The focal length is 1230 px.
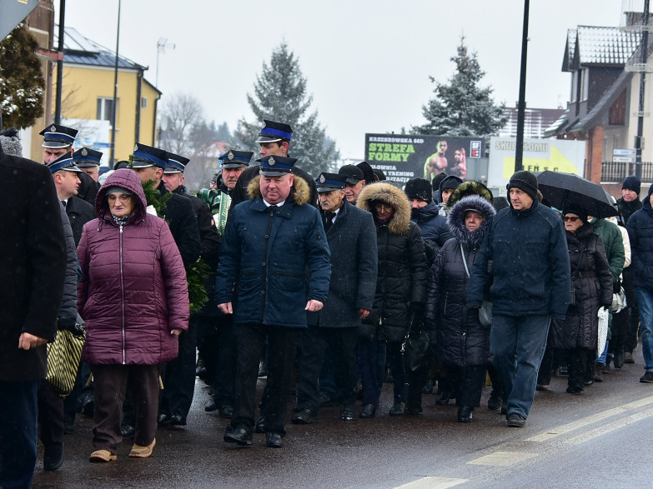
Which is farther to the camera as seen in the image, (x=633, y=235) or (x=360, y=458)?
(x=633, y=235)

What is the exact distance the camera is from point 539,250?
10307 millimetres

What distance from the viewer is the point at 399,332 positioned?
10538mm

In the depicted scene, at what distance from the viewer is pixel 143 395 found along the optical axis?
8395mm

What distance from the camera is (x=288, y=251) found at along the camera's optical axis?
909 cm

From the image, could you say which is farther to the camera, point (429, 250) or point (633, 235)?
point (633, 235)

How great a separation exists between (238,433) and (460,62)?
5410cm

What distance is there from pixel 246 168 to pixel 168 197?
137 cm

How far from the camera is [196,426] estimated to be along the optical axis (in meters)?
9.93

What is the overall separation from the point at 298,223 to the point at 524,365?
2478 mm

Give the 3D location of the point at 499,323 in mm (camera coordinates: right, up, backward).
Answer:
(1470, -671, -10423)

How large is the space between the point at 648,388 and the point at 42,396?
24.3 feet

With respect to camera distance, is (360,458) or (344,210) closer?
(360,458)

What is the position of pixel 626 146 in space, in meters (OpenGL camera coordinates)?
(15.30, 5.02, -62.65)

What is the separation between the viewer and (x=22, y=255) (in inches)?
236

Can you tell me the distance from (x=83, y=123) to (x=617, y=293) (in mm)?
61059

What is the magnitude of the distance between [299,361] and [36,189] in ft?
15.4

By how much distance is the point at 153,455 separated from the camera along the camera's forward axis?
8.54m

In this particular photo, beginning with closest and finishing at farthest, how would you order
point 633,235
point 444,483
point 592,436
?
point 444,483, point 592,436, point 633,235

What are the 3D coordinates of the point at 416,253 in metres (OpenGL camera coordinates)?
(0.78, -0.08, -10.64)

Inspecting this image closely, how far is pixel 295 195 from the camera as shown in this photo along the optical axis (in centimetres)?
920

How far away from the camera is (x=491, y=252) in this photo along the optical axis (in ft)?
34.6

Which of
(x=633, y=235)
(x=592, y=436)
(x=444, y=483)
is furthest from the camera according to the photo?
(x=633, y=235)
